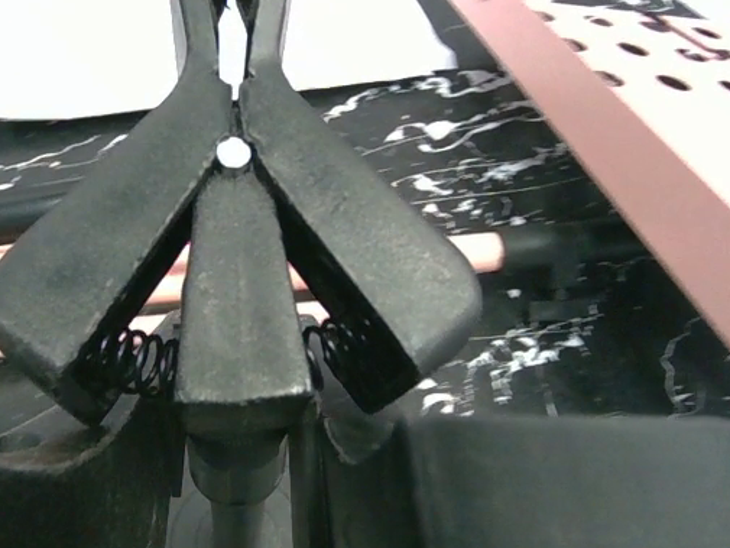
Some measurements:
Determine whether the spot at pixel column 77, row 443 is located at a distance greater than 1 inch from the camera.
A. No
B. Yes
B.
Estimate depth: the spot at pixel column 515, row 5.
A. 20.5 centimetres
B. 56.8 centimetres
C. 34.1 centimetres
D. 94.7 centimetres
C.
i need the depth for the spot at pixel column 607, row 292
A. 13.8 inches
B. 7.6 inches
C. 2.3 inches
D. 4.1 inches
A.
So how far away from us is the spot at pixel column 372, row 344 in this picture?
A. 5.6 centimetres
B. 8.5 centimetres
B.
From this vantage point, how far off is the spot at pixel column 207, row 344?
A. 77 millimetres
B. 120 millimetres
A.
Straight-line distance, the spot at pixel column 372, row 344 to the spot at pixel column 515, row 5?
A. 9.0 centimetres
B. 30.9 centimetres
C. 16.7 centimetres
B.
